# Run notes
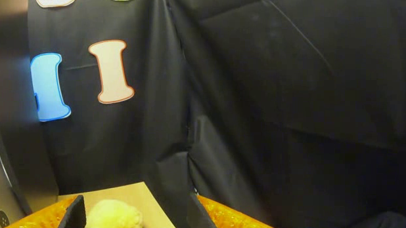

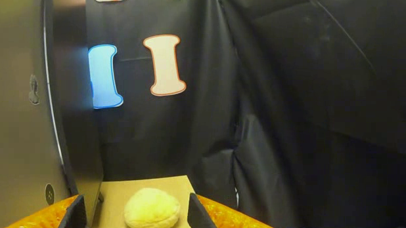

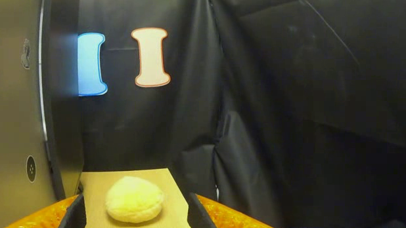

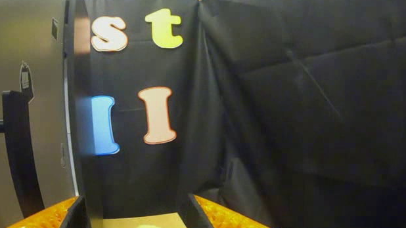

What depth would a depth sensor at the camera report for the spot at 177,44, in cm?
105.9 centimetres

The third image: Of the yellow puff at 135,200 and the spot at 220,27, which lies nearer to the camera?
the yellow puff at 135,200

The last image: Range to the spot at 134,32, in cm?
94.3 centimetres

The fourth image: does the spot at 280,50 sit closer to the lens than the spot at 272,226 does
yes

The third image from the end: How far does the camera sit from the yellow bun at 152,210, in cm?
50.1 centimetres

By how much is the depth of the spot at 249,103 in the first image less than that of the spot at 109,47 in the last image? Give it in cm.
19.5 centimetres

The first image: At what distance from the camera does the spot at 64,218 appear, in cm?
8.3 centimetres

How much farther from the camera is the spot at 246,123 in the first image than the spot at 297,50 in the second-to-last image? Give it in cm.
15.8 centimetres

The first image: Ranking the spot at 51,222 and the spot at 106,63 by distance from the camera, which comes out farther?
the spot at 106,63

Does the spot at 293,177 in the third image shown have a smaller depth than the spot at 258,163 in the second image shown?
yes

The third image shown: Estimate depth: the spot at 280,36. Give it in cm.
59.9 centimetres

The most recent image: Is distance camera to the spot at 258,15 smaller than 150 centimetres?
yes

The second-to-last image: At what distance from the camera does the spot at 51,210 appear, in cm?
8.8 centimetres

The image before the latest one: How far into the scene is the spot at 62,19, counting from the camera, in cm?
30.6 centimetres

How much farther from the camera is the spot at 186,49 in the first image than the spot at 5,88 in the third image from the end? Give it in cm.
74.0 centimetres

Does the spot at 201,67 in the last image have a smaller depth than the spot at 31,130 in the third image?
no

